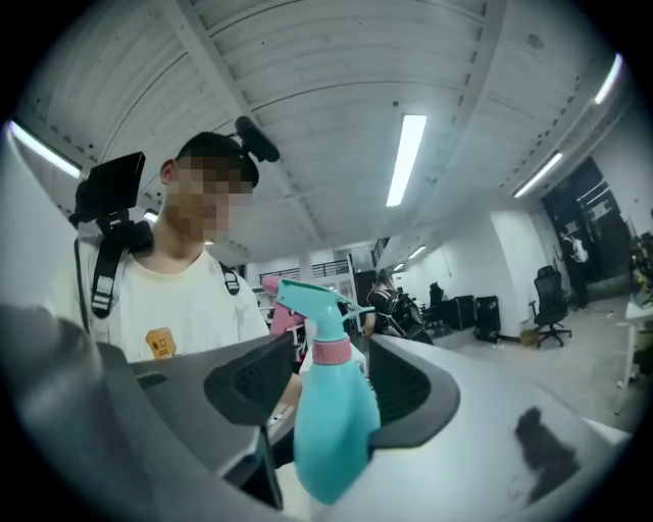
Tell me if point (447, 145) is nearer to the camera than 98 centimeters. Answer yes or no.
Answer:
no
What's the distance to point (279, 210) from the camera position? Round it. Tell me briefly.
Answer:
Around 244 centimeters.
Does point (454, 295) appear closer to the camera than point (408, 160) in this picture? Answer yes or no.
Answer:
no
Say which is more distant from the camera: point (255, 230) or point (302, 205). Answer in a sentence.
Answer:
Point (255, 230) sits farther back.
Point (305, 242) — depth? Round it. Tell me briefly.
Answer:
Maybe 370 centimeters.
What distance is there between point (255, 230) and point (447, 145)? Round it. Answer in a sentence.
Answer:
It's about 343 centimeters.
